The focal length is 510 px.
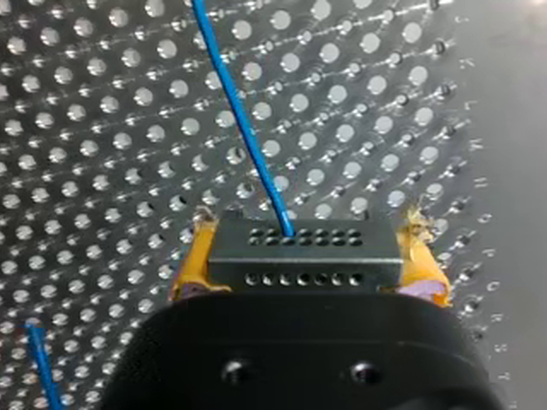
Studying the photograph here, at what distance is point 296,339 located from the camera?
0.253 feet

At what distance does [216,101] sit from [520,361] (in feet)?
0.736

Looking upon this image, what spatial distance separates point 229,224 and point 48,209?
8.61 inches

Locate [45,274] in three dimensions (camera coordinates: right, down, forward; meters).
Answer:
(-0.141, 0.043, 0.326)

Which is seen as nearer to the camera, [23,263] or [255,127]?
[255,127]

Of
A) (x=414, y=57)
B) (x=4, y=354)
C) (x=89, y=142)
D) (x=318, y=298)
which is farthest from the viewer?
(x=4, y=354)

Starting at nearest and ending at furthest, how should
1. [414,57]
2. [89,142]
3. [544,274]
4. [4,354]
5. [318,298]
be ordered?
1. [318,298]
2. [414,57]
3. [544,274]
4. [89,142]
5. [4,354]

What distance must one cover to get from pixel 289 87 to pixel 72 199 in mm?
143

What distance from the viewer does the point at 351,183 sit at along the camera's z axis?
0.890 ft

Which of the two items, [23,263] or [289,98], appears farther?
[23,263]

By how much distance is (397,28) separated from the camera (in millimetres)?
243

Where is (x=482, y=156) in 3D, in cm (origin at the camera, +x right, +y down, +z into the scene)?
(10.6, -2.5, 25.4)

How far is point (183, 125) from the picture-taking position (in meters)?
0.278

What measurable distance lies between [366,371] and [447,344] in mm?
14

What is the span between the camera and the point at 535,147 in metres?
0.248

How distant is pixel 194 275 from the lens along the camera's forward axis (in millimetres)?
119

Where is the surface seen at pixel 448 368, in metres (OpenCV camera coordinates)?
(0.025, 0.023, 0.071)

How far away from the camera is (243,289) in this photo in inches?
4.71

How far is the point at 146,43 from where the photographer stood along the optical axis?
0.878 feet

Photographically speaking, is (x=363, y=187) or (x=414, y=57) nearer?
(x=414, y=57)

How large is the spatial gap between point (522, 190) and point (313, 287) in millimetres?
185

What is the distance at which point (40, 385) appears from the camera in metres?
0.357
